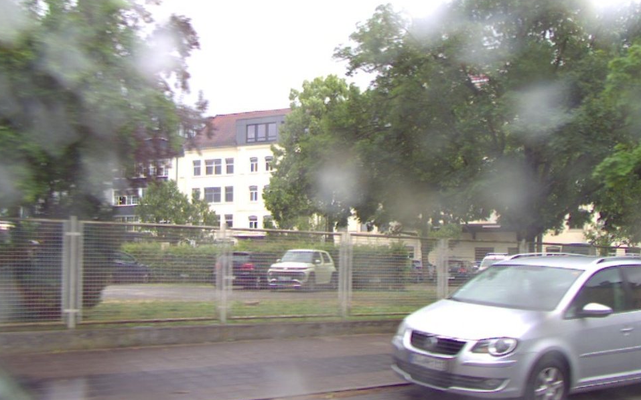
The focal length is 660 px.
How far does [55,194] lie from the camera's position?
10733mm

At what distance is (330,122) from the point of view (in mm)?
21122

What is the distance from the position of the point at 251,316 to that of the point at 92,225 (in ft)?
11.1

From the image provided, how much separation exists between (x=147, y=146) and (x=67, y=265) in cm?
299

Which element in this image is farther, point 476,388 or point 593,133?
point 593,133

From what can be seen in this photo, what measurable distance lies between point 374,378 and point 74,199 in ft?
20.5

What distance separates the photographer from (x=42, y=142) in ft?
29.3

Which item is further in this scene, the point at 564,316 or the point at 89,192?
the point at 89,192

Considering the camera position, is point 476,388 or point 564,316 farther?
point 564,316

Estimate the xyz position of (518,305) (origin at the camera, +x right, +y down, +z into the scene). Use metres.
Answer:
(2.08, 1.09, 7.23)

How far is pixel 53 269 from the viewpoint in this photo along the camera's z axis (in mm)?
9226

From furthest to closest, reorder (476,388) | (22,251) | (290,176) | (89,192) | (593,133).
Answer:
1. (290,176)
2. (593,133)
3. (89,192)
4. (22,251)
5. (476,388)

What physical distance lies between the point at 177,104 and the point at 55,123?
2753 mm

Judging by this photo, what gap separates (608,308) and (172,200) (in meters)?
61.9

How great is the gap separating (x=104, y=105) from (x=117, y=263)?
89.9 inches

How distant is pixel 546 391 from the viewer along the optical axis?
714 centimetres

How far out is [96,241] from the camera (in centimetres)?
1166

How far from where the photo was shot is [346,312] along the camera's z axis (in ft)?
42.9

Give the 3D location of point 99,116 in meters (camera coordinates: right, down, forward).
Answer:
(-3.20, -1.17, 9.34)

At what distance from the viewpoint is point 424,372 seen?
23.3ft

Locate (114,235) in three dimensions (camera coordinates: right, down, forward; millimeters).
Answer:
(-3777, 608, 11697)

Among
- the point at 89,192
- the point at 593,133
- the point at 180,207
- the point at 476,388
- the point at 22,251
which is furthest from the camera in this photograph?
the point at 180,207

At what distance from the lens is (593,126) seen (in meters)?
15.2
